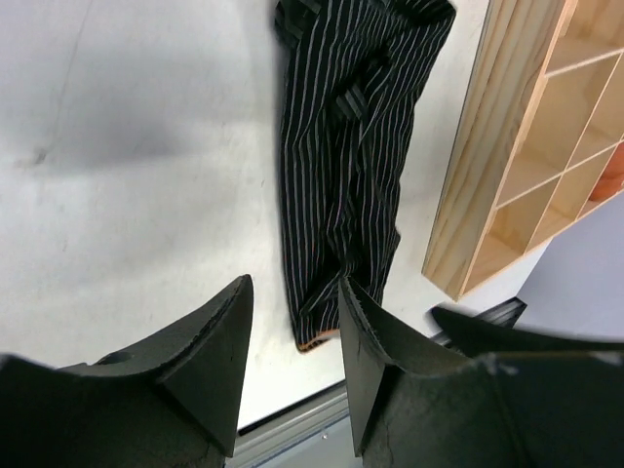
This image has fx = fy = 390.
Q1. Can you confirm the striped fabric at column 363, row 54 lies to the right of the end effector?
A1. yes

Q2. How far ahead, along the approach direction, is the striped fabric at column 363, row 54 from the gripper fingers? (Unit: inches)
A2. 4.8 inches

